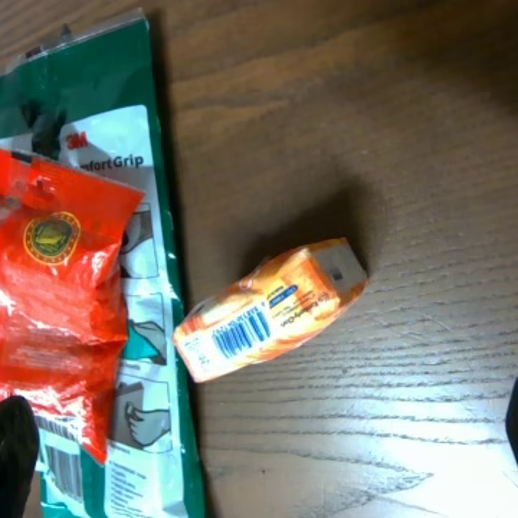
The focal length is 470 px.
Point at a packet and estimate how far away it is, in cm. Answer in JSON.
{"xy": [251, 324], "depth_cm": 17.8}
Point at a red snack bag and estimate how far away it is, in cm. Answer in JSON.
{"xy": [45, 213], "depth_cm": 22.4}
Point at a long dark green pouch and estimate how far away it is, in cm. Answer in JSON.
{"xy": [71, 95], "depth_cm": 25.4}
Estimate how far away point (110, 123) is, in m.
0.243
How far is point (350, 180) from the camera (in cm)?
20.8
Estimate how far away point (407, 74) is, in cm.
19.2
